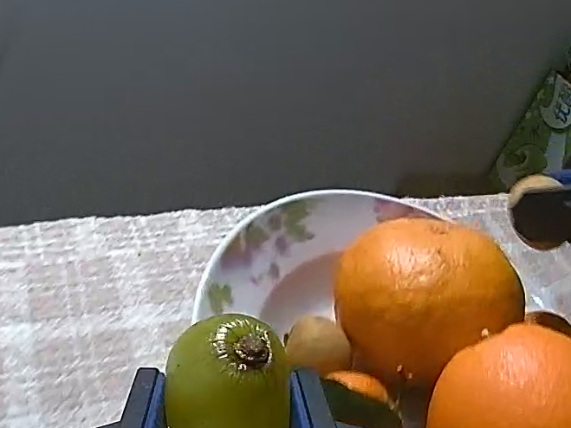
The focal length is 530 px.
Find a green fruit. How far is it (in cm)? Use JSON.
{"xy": [230, 368], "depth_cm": 10.8}
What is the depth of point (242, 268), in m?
0.20
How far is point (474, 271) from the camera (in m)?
0.17
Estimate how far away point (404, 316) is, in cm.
16.6
